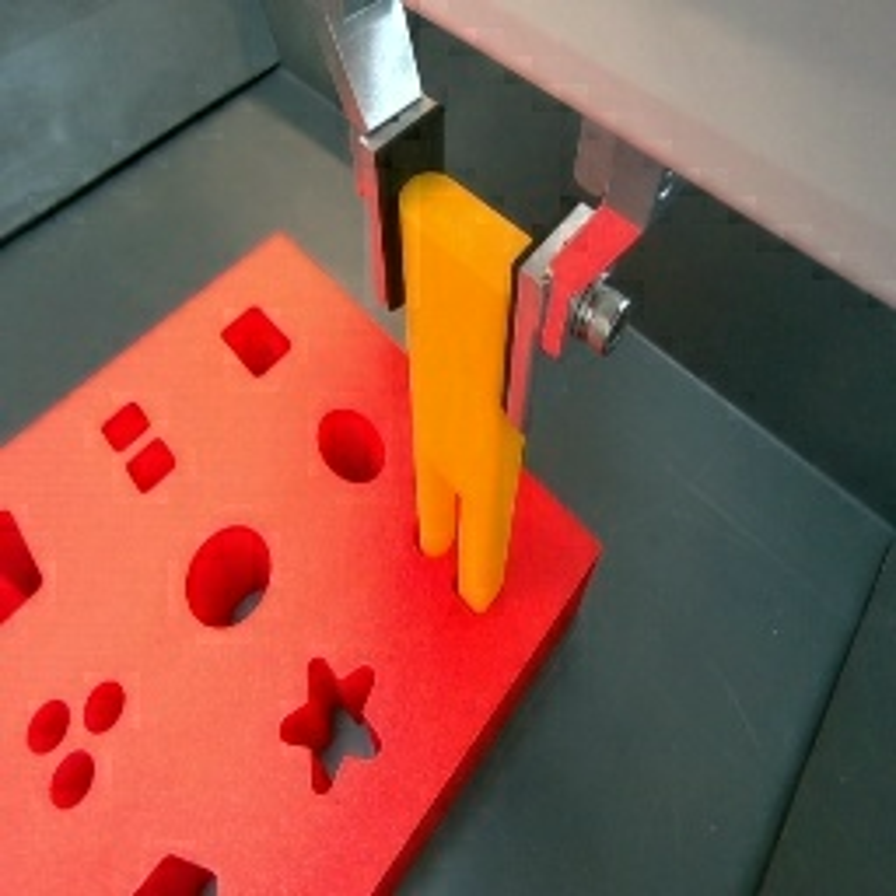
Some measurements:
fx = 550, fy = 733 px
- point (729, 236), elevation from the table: 6.9 centimetres
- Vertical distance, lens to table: 26.5 centimetres
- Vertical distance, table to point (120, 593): 4.9 centimetres
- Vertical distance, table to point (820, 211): 22.1 centimetres
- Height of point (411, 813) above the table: 4.8 centimetres
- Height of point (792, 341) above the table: 4.6 centimetres
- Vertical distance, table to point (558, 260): 19.1 centimetres
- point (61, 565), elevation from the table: 4.9 centimetres
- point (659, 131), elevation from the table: 22.0 centimetres
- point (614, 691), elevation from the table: 0.0 centimetres
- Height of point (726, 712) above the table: 0.0 centimetres
